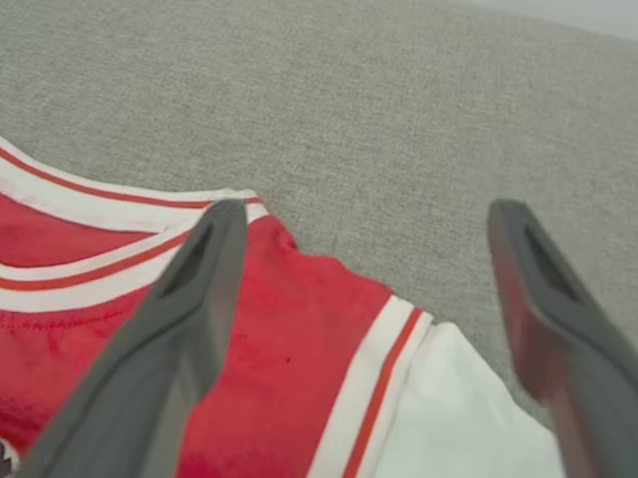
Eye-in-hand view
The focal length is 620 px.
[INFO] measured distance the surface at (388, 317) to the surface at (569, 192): 122 mm.
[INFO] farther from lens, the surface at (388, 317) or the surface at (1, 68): The surface at (1, 68).
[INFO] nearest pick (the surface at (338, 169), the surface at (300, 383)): The surface at (300, 383).
